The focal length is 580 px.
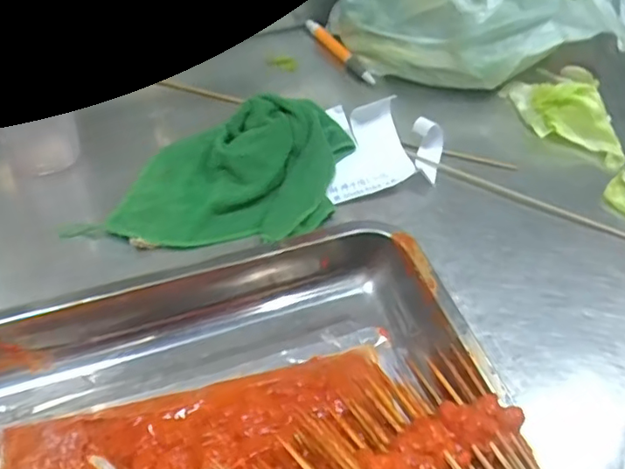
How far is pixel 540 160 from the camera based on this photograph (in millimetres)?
610

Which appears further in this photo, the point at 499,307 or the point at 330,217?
the point at 330,217

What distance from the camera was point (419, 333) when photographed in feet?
1.336

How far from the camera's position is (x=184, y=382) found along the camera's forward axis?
387 mm

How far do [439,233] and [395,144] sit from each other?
107 millimetres

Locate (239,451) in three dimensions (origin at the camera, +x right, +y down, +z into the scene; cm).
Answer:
(-4.3, 12.9, 34.6)

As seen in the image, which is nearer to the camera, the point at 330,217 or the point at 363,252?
the point at 363,252

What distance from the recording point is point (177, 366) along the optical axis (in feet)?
1.318

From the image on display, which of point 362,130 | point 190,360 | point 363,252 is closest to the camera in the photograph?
point 190,360

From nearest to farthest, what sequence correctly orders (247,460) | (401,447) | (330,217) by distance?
(401,447) < (247,460) < (330,217)

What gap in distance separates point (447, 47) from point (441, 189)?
16.5 cm

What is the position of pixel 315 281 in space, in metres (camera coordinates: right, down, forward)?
(0.003, 0.036, 0.451)

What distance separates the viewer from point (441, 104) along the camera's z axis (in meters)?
0.677

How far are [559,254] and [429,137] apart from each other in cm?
16.8

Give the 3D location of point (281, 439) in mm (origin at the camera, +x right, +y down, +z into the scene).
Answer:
(-18, 122, 347)

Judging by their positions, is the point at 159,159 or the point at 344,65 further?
the point at 344,65

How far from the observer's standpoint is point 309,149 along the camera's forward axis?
1.719 feet

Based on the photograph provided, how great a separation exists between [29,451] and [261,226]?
23.2cm

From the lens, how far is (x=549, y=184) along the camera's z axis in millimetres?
576

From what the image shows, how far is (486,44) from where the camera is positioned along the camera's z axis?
612 millimetres

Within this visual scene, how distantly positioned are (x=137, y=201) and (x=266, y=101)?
0.145 metres

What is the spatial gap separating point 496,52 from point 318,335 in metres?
0.382

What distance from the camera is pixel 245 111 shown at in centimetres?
52.1
